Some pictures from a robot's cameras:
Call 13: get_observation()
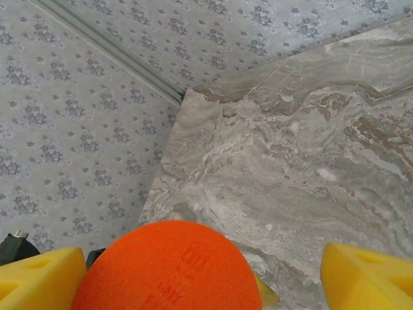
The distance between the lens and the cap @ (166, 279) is 0.09m.
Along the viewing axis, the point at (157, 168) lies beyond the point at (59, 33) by 0.16m.
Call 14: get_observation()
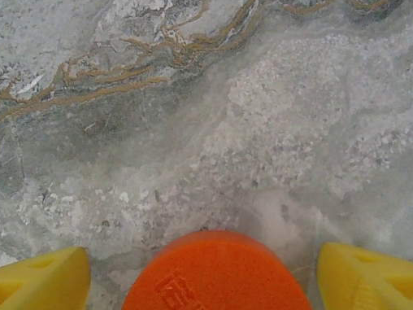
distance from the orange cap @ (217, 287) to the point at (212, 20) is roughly 0.08m
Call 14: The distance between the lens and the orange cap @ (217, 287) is 0.08m.
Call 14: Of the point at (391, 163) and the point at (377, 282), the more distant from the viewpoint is the point at (391, 163).
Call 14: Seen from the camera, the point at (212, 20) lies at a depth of 0.11m.
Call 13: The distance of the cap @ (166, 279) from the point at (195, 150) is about 0.62m.
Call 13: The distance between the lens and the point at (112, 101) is 0.78m.
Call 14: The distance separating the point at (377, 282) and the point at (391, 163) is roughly 0.04m.
